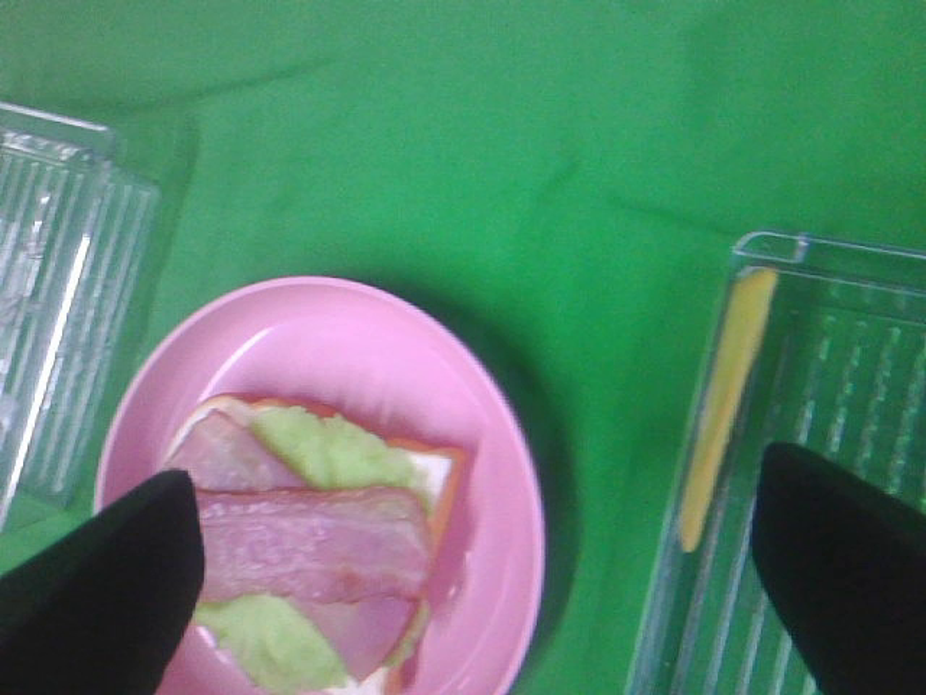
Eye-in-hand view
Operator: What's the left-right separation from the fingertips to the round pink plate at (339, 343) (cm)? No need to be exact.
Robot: 5 to the left
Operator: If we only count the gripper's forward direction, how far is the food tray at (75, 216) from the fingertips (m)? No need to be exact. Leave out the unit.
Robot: 0.28
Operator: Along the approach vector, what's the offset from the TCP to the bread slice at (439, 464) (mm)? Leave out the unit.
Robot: 149
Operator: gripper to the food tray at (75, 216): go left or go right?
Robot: left
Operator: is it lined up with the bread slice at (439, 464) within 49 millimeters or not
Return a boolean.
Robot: false
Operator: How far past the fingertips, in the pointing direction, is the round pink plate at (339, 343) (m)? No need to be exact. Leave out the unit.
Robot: 0.20
